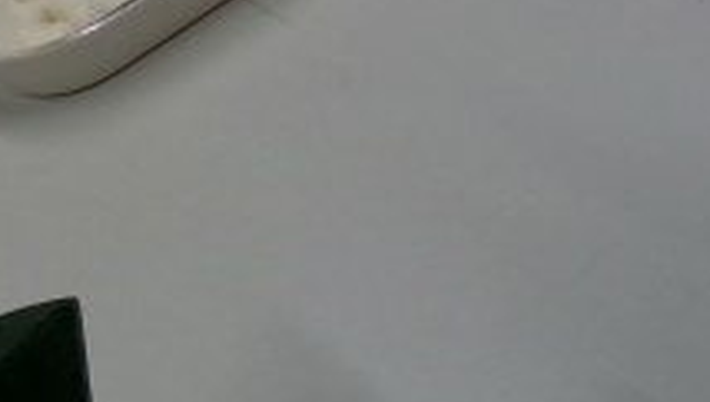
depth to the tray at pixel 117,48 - 0.19 m
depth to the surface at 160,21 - 0.20 m
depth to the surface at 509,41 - 0.18 m
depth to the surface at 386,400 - 0.12 m
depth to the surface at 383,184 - 0.16 m
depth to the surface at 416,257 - 0.14 m
